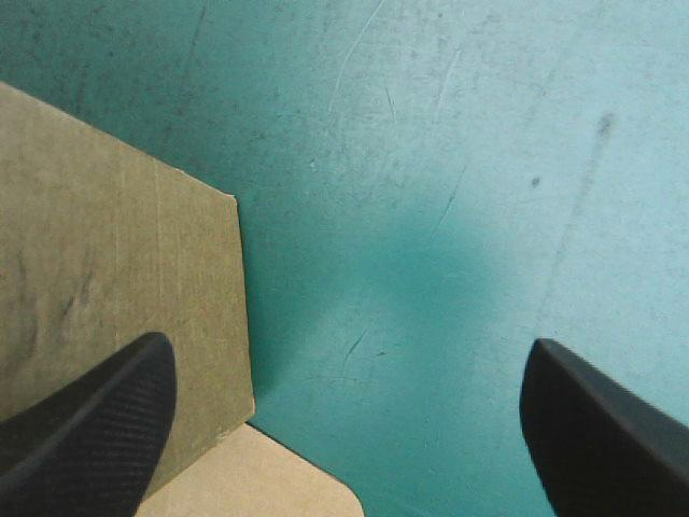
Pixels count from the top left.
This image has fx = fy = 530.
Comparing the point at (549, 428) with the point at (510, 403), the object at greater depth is the point at (510, 403).
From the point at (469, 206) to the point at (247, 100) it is 11.8 cm.
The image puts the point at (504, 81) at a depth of 24.0 cm.
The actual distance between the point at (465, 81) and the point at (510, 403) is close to 15.0 cm.
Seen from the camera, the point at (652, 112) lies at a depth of 23.2 cm.
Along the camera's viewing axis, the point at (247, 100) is 25.8 cm out.
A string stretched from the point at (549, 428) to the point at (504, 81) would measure 17.3 cm.
